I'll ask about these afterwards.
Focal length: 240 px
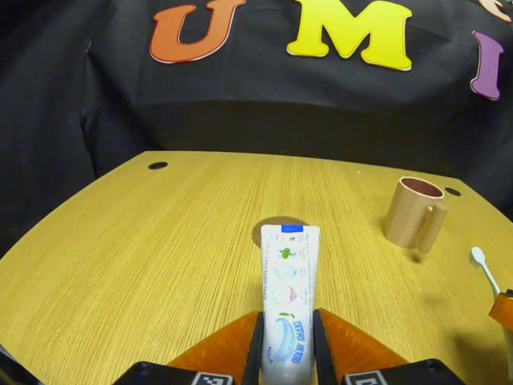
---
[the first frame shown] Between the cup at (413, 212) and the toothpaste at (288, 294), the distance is twenty-five centimetres.
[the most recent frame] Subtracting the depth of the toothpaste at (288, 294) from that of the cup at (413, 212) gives fifteen centimetres.
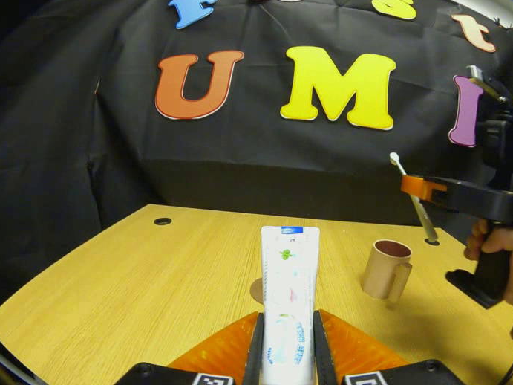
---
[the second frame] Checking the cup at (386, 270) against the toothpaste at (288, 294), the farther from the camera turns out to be the cup.
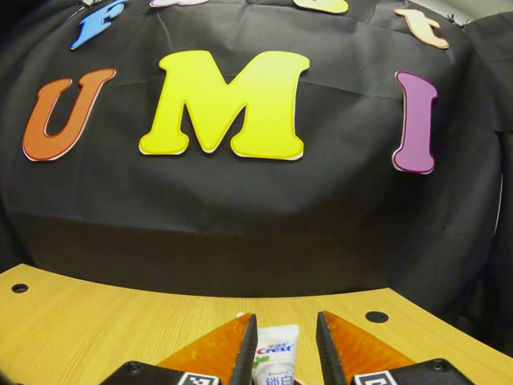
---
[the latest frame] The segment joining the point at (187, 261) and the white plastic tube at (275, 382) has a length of forty centimetres.
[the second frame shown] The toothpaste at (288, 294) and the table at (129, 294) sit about thirty-three centimetres from each other.
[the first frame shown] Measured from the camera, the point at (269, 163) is fifty-nine centimetres away.
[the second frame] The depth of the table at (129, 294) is thirty-two centimetres.
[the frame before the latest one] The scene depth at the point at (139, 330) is twenty-five centimetres.
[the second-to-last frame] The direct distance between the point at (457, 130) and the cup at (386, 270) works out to sixty-six centimetres.
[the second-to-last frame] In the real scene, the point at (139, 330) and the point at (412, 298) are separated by forty-six centimetres, point to point.
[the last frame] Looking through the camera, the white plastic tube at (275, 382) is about nine centimetres away.
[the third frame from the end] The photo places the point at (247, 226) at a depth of thirty-four centimetres.
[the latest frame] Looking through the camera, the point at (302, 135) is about forty-nine centimetres away.
